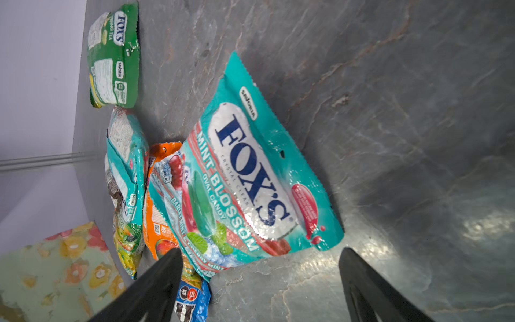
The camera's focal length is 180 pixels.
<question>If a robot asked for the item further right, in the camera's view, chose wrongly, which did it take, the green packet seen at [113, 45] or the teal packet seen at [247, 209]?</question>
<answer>The green packet.</answer>
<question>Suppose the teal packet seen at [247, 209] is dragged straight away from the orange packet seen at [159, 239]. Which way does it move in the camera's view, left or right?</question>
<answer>Right.</answer>
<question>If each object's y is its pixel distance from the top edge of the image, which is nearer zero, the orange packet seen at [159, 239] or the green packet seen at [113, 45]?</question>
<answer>The green packet.</answer>
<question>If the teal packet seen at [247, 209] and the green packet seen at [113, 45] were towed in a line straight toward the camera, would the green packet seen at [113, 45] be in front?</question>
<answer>No.</answer>
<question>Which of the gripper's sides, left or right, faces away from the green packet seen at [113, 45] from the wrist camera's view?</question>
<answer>Right.</answer>
